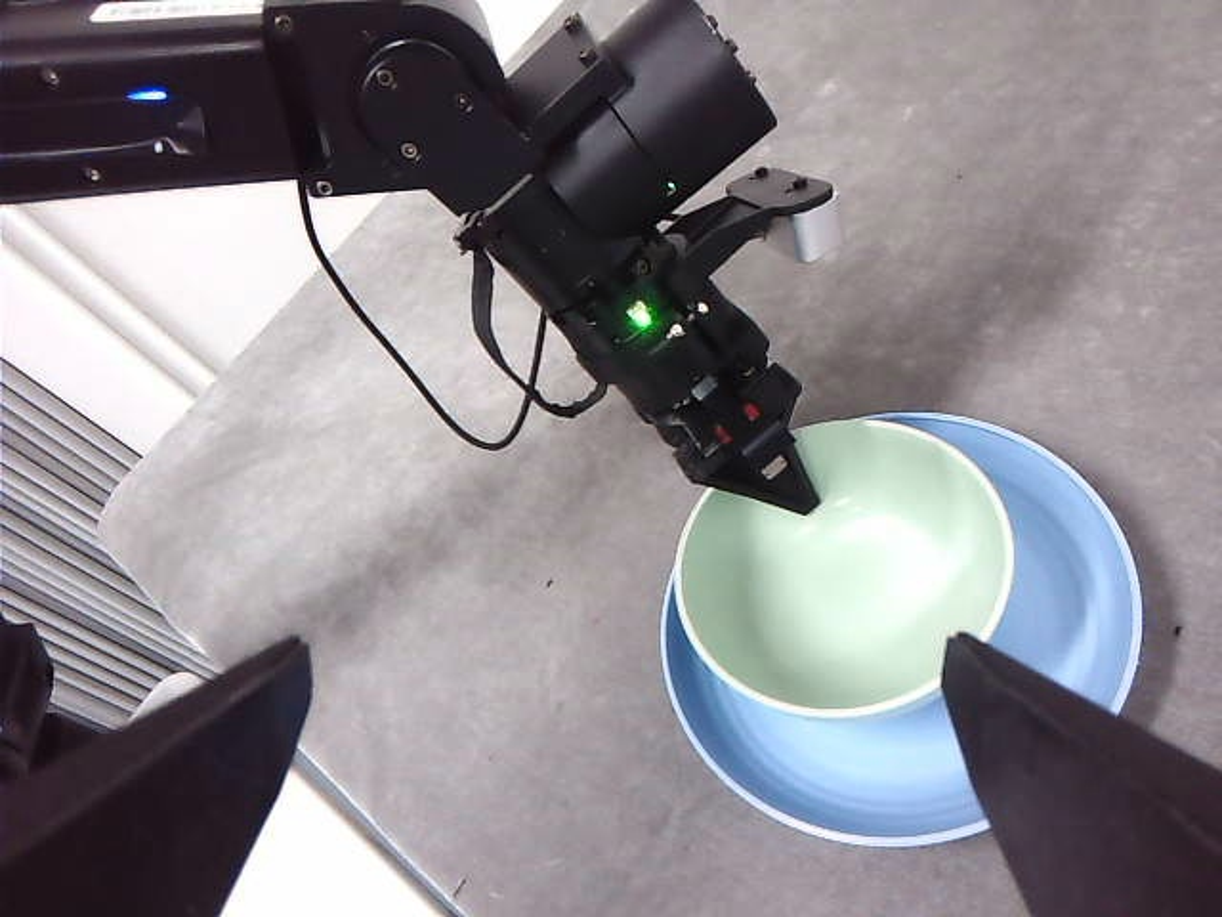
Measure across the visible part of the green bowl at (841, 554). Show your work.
Physical span ≈ 13.4 cm
Edges: (710, 667), (987, 480)
Apparent span = sqrt((987 - 710)^2 + (667 - 480)^2) = 334 px
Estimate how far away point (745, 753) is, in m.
0.37
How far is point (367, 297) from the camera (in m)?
0.76
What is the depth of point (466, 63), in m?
0.26
